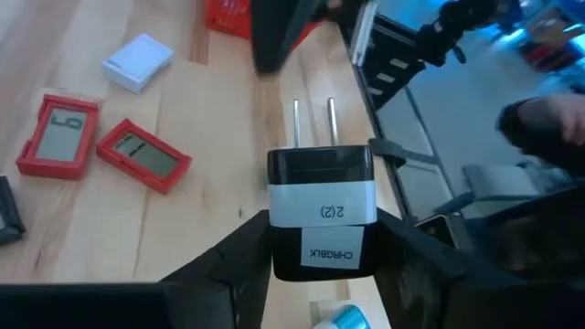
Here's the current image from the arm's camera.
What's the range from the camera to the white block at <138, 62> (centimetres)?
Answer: 27.3
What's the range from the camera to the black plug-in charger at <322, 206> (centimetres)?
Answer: 8.7
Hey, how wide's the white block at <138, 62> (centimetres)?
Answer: 3.9
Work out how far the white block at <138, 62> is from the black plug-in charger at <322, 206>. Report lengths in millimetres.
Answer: 264
